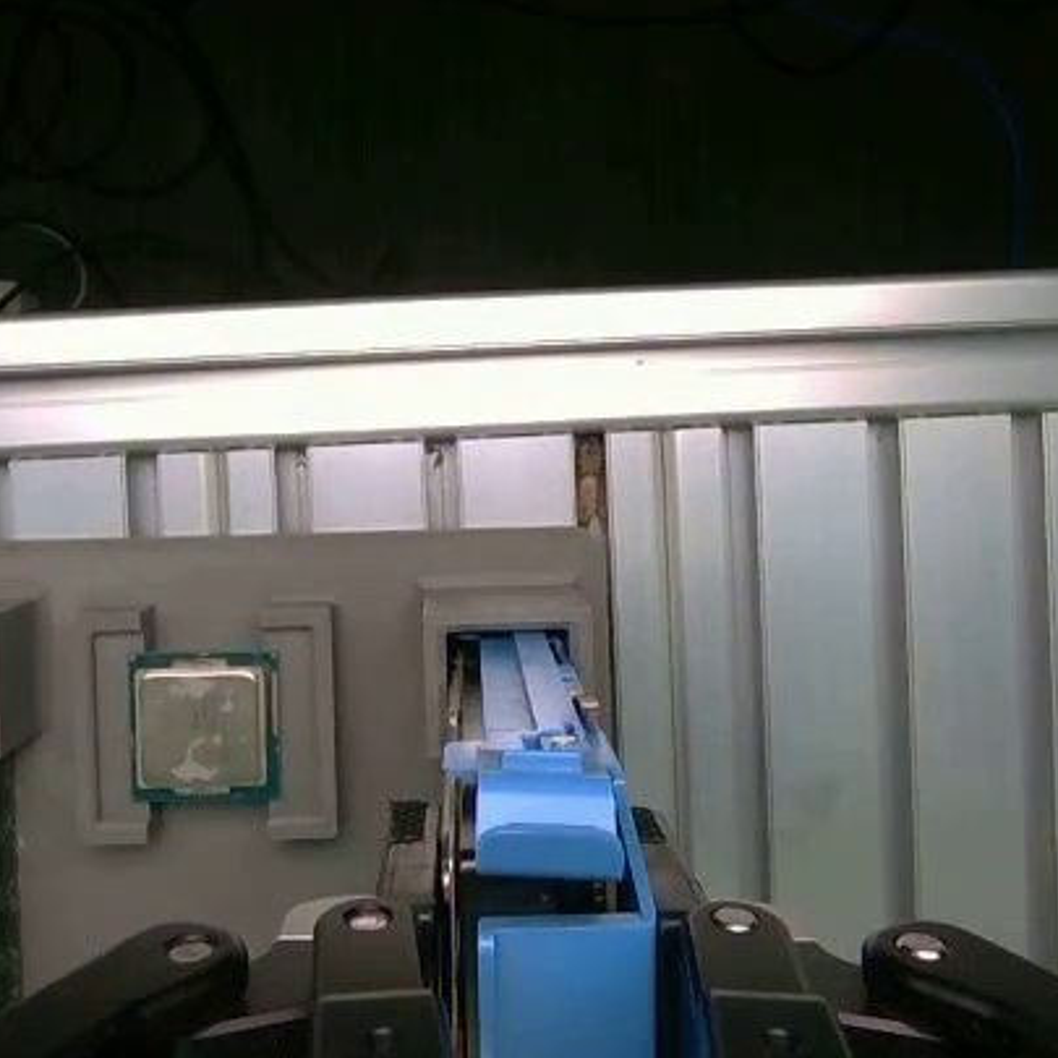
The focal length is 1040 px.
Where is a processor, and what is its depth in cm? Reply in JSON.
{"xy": [199, 727], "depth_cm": 25.5}
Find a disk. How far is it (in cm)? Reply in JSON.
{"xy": [547, 811], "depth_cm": 12.5}
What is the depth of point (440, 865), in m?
0.126
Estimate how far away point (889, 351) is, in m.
0.278
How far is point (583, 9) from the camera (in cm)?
109.7
